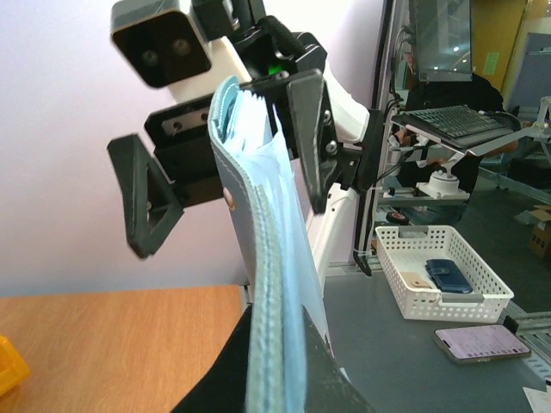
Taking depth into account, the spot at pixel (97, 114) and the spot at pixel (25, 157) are 17.1 cm apart.
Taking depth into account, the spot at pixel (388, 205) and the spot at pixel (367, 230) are 49.9 cm apart.
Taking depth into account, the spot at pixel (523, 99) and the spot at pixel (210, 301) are 413.2 cm apart.
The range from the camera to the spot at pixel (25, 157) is 67.5 cm.
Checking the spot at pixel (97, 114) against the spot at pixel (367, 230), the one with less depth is the spot at pixel (97, 114).
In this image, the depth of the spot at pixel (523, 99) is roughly 350.7 cm.
